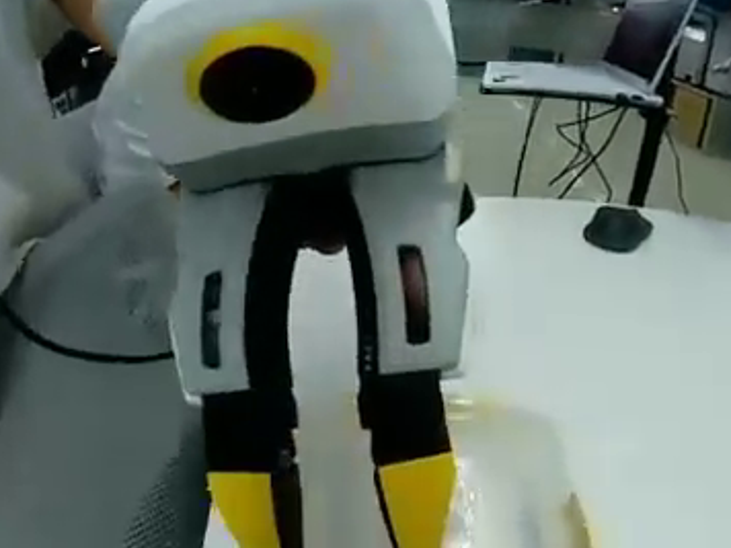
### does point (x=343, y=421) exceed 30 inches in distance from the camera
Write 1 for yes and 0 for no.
0

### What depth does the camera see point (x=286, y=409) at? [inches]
About 4.8 inches

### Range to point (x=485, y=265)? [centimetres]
About 40.8 centimetres

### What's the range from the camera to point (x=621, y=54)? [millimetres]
About 646 millimetres

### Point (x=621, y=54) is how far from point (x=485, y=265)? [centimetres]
About 59.3 centimetres

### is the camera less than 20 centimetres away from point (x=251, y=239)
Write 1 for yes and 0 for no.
1

